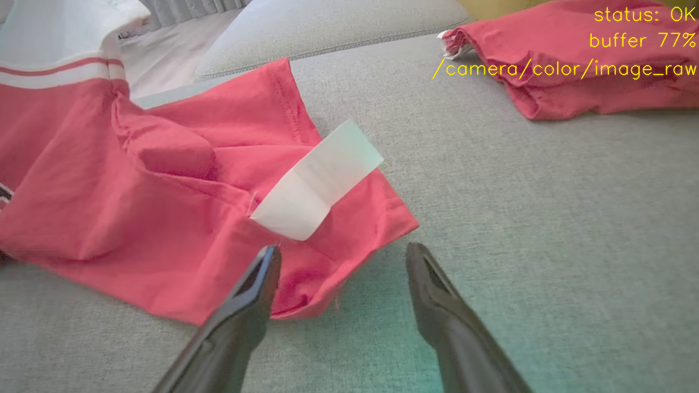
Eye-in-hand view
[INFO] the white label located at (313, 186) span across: 2.4 centimeters
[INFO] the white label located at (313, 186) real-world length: 5.8 centimeters
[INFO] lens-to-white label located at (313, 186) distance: 13.5 centimeters
